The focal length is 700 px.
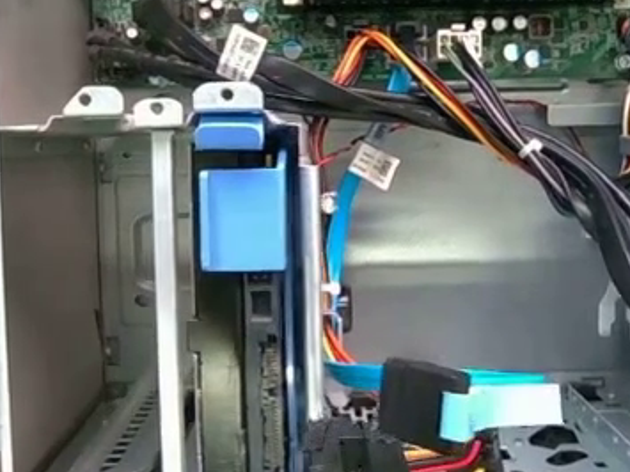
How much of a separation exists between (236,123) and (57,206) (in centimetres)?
13.0

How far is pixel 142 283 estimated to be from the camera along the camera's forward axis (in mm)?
337

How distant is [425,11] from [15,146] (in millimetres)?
177

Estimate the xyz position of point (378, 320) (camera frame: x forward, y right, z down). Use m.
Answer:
(0.342, 0.030, 0.040)

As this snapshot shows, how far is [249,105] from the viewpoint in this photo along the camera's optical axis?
0.172 m

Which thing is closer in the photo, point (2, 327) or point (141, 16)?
point (2, 327)

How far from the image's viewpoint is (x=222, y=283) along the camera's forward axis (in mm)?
185

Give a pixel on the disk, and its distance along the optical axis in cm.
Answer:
(242, 196), 17.7 cm

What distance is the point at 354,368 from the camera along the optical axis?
22.9 cm

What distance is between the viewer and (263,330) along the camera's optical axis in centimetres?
18.7

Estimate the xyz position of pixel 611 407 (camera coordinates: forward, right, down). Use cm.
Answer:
(33.4, 13.8, 7.9)

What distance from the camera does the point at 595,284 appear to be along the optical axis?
0.340 metres

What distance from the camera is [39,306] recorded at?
0.825 feet

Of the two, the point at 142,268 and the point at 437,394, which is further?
the point at 142,268

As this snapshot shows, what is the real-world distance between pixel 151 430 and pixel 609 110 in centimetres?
23.9

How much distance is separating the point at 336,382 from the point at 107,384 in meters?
0.142

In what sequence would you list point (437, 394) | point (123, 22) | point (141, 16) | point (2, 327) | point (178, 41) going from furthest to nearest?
point (123, 22) → point (141, 16) → point (178, 41) → point (2, 327) → point (437, 394)

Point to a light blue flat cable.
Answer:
[487, 412]

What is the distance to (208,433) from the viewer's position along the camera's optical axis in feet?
0.626
